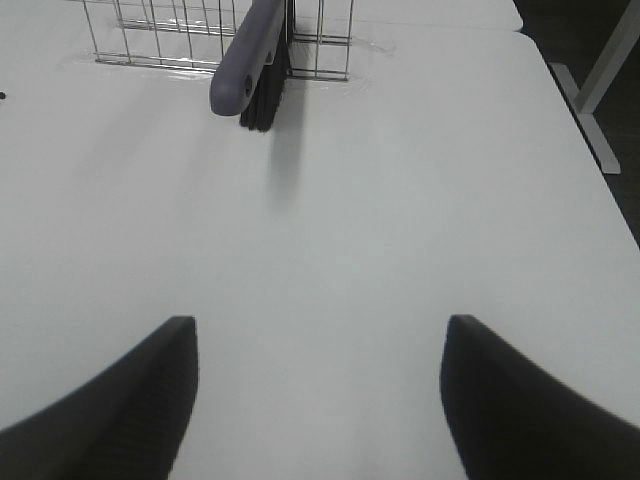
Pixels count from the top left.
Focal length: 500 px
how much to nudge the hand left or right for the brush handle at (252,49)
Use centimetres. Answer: 4.6 centimetres to the left
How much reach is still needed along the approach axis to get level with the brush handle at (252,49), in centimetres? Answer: 31.4 centimetres
